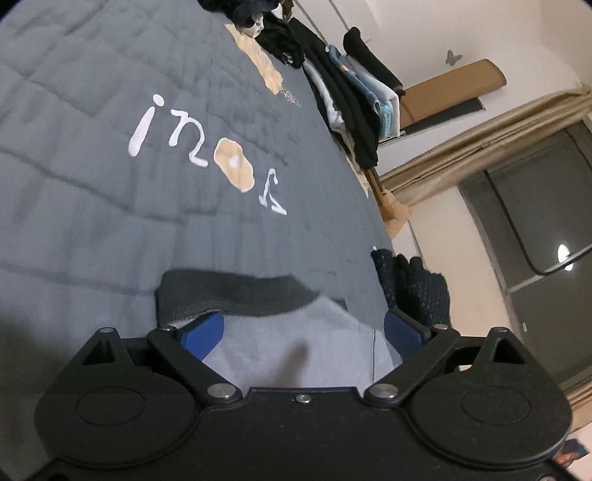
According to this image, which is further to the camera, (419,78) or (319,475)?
(419,78)

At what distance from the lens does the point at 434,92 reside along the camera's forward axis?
5.380 feet

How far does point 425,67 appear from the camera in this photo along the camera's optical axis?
166.7 centimetres

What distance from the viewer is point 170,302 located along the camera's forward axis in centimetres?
13.0

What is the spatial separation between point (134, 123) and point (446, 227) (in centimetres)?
171.1

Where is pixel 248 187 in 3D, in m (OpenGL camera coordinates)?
(-0.052, 0.053, -0.258)

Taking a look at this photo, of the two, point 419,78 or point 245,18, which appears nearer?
point 245,18

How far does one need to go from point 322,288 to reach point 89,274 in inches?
9.90

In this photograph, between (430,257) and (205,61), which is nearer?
(205,61)

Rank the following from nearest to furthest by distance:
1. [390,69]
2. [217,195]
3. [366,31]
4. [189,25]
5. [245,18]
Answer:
[217,195]
[189,25]
[245,18]
[366,31]
[390,69]

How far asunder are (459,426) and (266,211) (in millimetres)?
250

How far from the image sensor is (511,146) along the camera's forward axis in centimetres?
129.4

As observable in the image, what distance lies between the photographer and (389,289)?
1.764 ft

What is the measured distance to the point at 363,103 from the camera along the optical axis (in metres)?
0.805

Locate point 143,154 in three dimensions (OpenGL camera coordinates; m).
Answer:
(-0.104, 0.058, -0.152)

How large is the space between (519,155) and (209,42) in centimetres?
198.1

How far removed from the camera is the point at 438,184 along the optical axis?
1.543m

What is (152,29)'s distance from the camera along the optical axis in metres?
0.189

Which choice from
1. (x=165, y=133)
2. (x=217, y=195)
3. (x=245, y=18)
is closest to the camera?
(x=165, y=133)

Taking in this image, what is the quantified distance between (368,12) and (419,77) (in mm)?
741

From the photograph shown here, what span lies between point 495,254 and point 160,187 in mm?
1792

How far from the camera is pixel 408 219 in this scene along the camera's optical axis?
61.26 inches

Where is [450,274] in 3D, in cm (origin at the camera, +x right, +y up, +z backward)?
(87.1, -18.5, -147.5)
